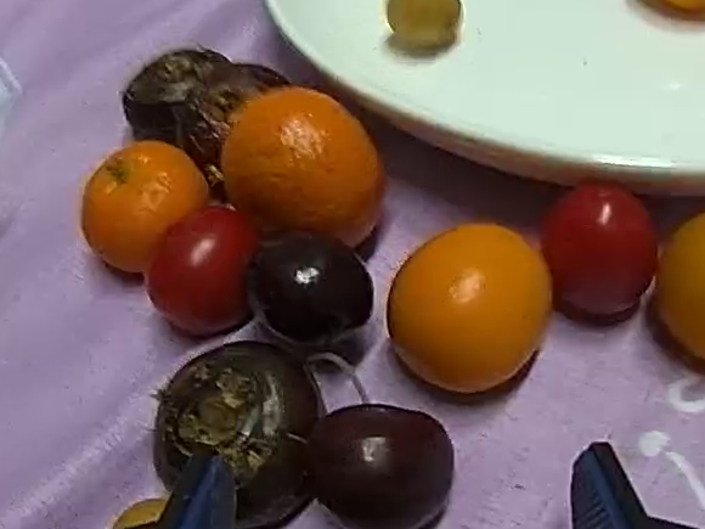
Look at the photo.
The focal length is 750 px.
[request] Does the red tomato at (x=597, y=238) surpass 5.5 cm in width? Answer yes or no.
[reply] no
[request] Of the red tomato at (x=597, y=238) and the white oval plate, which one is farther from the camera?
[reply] the white oval plate
